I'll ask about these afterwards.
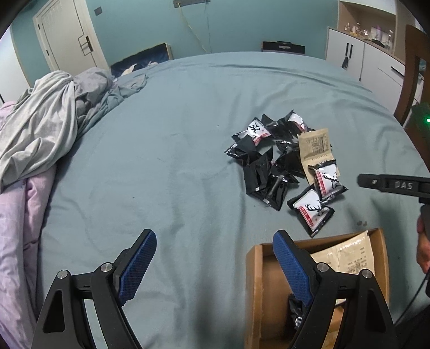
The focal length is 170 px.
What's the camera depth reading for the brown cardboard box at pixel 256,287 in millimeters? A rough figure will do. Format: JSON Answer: {"result_mm": 122}
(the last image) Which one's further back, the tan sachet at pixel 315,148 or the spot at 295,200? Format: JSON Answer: {"result": "tan sachet at pixel 315,148"}
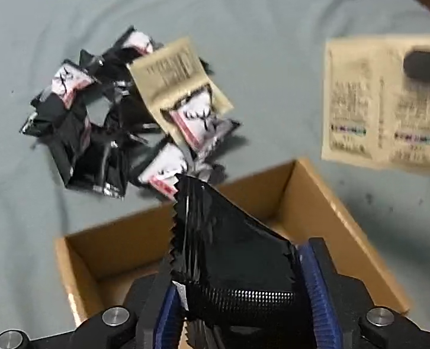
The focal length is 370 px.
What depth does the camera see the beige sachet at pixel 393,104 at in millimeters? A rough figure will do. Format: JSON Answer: {"result_mm": 185}
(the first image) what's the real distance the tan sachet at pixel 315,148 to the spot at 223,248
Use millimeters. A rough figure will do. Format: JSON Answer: {"result_mm": 226}
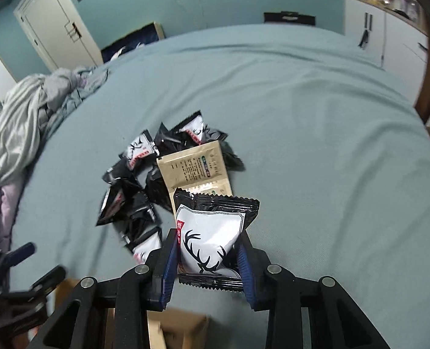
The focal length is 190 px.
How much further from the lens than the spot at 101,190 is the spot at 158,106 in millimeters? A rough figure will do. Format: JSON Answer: {"result_mm": 89}
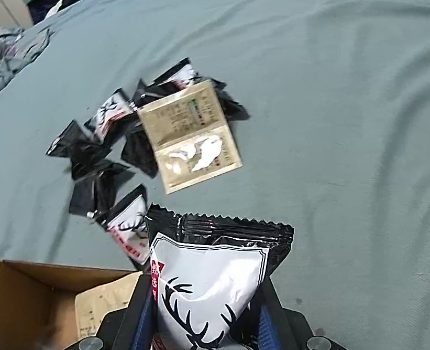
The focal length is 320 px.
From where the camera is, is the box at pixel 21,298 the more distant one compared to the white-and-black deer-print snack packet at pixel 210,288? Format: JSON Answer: {"result": true}
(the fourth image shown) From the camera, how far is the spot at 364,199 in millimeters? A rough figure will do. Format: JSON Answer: {"result_mm": 244}
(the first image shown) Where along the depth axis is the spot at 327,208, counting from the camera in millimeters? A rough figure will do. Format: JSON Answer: {"result_mm": 214}
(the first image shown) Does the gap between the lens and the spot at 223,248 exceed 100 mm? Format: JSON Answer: {"result": true}
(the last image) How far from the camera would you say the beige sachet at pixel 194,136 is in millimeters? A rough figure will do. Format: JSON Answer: {"result_mm": 318}
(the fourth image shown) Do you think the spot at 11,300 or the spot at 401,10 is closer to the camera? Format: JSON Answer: {"result": "spot at 11,300"}
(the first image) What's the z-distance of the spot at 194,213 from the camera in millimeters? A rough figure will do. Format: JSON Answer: {"result_mm": 250}
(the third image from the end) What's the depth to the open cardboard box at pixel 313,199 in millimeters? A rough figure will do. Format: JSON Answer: {"result_mm": 242}
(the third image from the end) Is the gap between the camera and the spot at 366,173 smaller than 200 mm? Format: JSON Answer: {"result": false}
